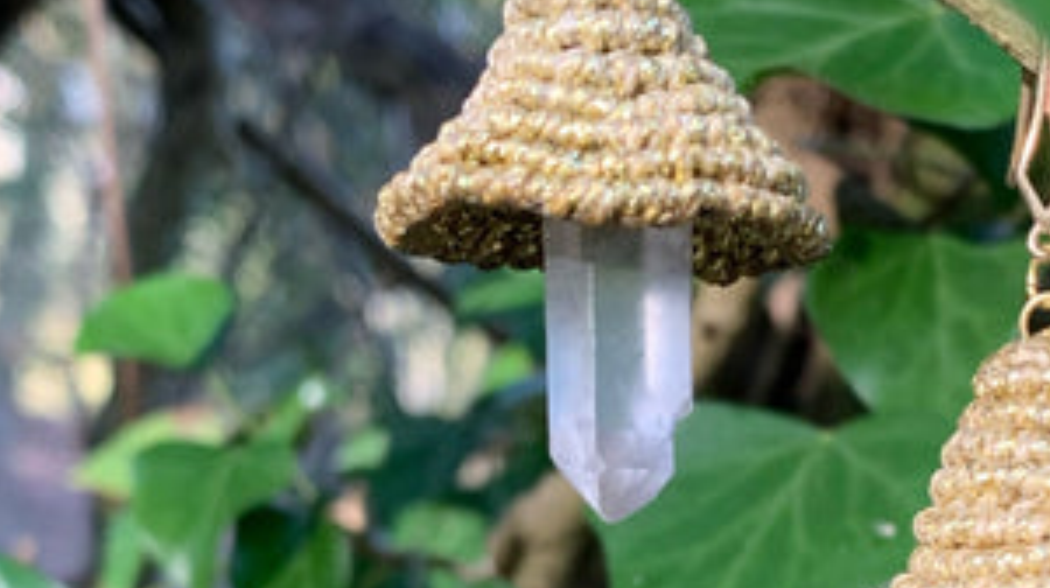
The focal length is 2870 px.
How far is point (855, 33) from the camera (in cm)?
24.5
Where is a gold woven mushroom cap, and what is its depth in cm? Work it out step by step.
Pixel: (600, 138)
Edge pixels: (446, 124), (789, 159)
Apparent size = sqrt((789 - 446)**2 + (159 - 124)**2) = 345 px
Physical size ~ 2.0 cm
Distance from the camera = focal length * physical size / apparent size = 2870 * 2.0 / 345 = 16.6 cm
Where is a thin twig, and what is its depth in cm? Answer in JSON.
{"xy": [106, 117], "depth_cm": 34.8}
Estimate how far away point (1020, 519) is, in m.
0.160
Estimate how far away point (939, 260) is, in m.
0.257
